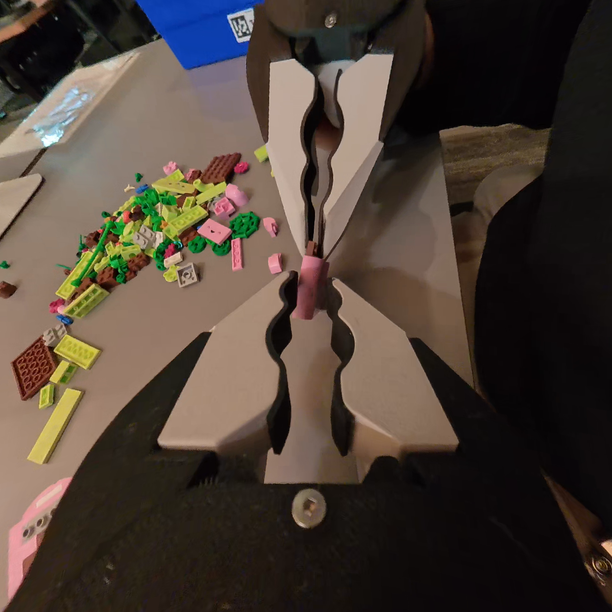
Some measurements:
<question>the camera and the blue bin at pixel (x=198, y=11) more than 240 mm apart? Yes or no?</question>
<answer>yes</answer>
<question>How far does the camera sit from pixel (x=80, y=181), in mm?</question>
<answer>400 mm</answer>
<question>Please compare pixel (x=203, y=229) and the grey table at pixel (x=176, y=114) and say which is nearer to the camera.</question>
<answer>pixel (x=203, y=229)</answer>
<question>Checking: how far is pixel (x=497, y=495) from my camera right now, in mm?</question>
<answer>54 mm</answer>
